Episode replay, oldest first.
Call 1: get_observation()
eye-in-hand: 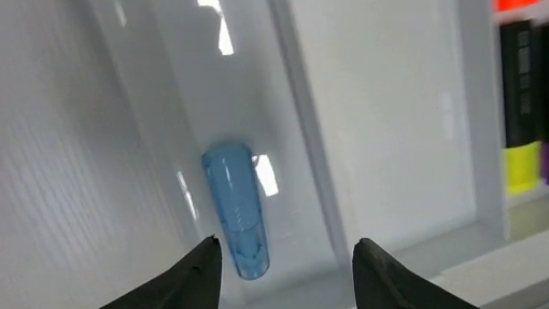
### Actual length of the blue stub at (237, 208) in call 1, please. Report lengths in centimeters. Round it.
8

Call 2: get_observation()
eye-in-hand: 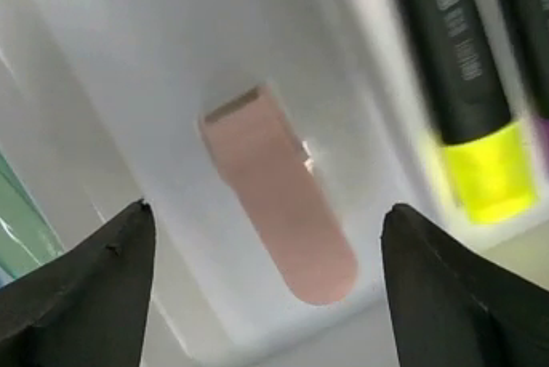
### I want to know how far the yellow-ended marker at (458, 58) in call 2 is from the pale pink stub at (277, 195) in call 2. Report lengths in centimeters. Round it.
7

